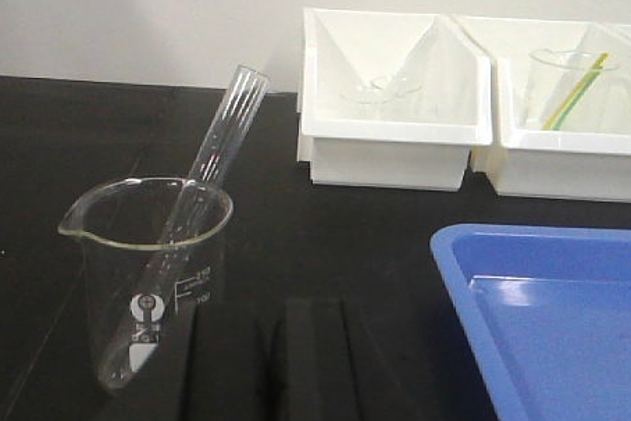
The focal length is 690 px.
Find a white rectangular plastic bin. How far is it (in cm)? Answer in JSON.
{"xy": [412, 141], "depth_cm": 55.0}
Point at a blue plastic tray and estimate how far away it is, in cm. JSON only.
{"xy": [596, 328], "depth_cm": 42.0}
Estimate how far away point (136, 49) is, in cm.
82.8
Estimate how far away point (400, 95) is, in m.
0.639
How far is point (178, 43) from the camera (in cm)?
82.3
